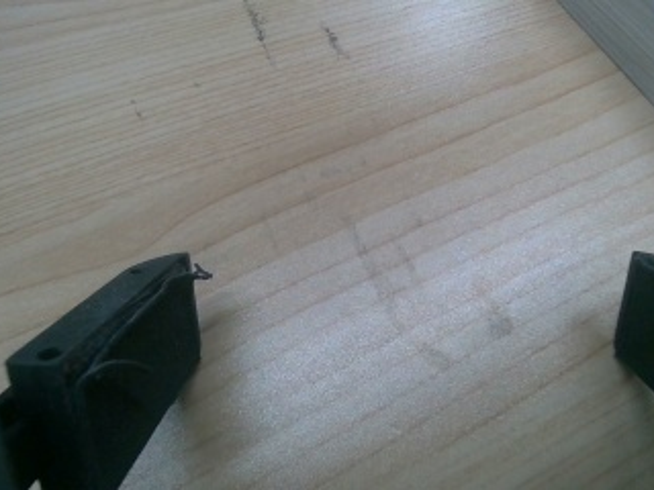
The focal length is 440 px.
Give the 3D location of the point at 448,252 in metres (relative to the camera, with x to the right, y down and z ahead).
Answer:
(0.030, 0.002, 0.105)

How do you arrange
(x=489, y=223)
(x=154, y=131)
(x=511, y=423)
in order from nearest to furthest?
(x=511, y=423)
(x=489, y=223)
(x=154, y=131)

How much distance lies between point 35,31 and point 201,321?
4.75 inches

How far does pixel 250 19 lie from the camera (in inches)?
5.79

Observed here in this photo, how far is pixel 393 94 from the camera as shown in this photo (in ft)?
0.422

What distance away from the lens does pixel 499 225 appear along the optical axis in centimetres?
10.7

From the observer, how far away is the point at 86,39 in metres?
0.148

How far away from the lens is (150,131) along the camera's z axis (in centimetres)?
12.9

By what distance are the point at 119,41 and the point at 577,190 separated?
146 millimetres

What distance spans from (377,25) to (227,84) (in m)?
0.052

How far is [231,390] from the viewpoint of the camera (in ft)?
0.313

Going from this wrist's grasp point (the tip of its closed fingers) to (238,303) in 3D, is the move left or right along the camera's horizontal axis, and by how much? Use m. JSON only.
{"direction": "left", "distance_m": 0.039}

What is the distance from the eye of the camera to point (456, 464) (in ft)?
0.281

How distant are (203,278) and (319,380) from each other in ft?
0.120

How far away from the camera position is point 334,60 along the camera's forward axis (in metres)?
0.136

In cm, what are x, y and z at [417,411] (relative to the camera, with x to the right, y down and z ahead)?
(1.9, 3.5, 9.0)

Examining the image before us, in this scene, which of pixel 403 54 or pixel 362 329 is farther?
pixel 403 54

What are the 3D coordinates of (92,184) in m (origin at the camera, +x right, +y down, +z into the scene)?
(-0.062, -0.016, 0.122)

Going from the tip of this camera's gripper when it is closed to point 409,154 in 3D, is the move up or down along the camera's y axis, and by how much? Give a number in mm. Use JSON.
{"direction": "up", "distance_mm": 31}

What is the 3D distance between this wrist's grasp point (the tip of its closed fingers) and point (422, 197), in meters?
0.020

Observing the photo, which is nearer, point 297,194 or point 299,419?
point 299,419

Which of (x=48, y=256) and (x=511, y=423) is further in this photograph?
(x=48, y=256)

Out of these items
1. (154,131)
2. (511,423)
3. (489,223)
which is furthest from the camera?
(154,131)

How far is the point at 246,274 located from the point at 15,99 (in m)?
0.095

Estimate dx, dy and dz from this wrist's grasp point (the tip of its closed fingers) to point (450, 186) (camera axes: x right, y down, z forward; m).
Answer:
(0.014, -0.022, 0.002)

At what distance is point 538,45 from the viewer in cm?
13.4
